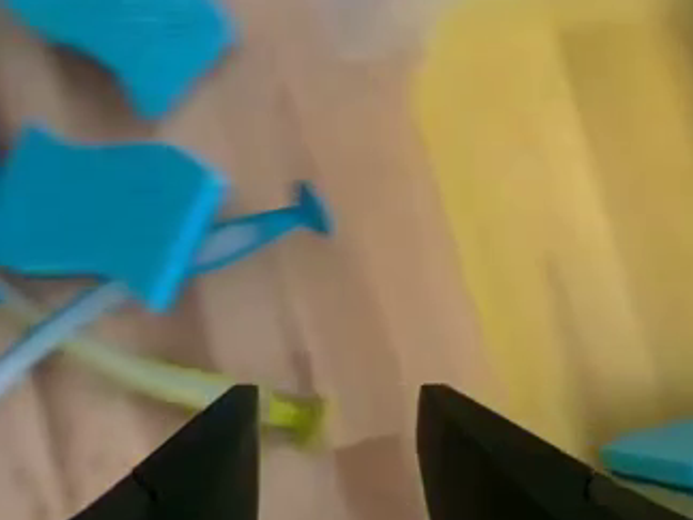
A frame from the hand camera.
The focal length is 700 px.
> Out of the point at (612, 187) and point (82, 272), which one is the farther away? Answer in a sentence.
That's the point at (612, 187).
> The point at (612, 187) from point (383, 43), distance in cm? Tell me briefly.
14.6 cm
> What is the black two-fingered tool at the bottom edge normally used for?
It is used to grasp and pick up objects.
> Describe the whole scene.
The camera looks down at a light wooden surface, and the picture is rather blurry. On the left are blue plastic pieces with thin blue and yellow-green sticks, and a large yellow object fills much of the right side. Two black gripper fingers reach in from the bottom edge.
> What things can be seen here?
Blue plastic pieces, thin blue and yellow-green sticks, a yellow object, a wooden surface, black gripper fingers
